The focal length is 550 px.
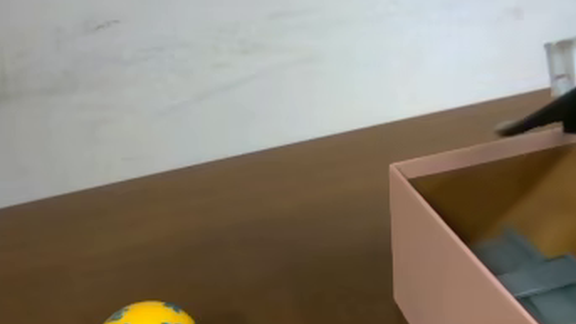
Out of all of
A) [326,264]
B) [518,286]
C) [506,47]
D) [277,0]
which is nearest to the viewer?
[518,286]

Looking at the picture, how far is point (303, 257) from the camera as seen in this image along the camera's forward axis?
42.8 centimetres

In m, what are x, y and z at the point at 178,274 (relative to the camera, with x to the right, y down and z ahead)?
(-0.088, 0.091, 0.428)

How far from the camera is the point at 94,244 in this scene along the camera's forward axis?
48.7 centimetres

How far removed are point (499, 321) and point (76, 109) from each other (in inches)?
18.70

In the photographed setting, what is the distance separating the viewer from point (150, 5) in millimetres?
545

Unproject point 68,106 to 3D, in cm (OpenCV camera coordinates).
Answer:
(-22.8, -5.7, 56.0)

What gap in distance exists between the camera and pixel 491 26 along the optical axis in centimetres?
64.1

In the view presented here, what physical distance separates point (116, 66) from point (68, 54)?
0.048 meters

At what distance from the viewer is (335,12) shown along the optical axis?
23.31 inches

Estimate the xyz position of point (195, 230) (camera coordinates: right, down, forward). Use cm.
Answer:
(-8.4, 6.3, 48.7)

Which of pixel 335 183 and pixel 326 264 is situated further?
pixel 335 183

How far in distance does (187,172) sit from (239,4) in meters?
0.185

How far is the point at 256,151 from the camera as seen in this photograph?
2.068ft

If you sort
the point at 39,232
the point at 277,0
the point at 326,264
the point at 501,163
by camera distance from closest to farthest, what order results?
1. the point at 501,163
2. the point at 326,264
3. the point at 39,232
4. the point at 277,0

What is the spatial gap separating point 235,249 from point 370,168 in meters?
0.176

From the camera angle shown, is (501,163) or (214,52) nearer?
(501,163)

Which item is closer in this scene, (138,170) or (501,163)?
(501,163)

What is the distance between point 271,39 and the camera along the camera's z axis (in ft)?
1.922

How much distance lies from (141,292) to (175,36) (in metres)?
0.273

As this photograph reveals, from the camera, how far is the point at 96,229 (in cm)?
51.3

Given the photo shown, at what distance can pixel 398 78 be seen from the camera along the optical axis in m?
0.638

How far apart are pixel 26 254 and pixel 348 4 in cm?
40.8
